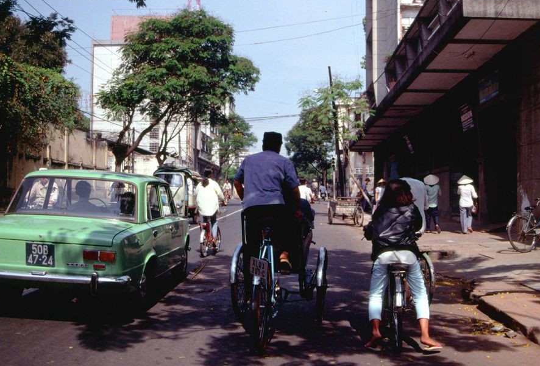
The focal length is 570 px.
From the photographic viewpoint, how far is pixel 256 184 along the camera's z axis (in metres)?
5.52

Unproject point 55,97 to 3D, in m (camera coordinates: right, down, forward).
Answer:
(-9.04, -3.63, 24.40)

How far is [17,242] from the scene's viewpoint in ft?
18.5

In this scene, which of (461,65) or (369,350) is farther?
(461,65)

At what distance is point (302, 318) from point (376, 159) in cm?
3588

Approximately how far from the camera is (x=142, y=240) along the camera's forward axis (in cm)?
626

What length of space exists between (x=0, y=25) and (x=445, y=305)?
2956cm

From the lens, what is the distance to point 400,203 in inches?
205

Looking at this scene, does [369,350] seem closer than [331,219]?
Yes

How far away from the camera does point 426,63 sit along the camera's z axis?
17.8 meters

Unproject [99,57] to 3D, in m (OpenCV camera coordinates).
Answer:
(-17.16, -12.65, 58.17)

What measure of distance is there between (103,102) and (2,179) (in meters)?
6.96

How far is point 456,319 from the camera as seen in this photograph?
6464 mm

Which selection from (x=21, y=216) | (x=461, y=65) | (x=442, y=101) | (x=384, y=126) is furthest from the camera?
(x=384, y=126)

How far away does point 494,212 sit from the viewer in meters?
18.6

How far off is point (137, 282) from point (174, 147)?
5527 cm

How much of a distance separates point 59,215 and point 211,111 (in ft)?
85.0

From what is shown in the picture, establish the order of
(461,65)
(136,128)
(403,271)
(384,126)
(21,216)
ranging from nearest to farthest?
(403,271)
(21,216)
(461,65)
(384,126)
(136,128)

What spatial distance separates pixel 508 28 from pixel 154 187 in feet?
36.4

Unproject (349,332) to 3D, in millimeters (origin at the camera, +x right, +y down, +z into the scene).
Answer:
(811, 1523, 5806)

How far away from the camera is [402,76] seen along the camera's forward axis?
70.1 ft

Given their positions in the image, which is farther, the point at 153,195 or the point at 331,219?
the point at 331,219

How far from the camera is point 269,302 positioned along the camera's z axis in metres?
5.12
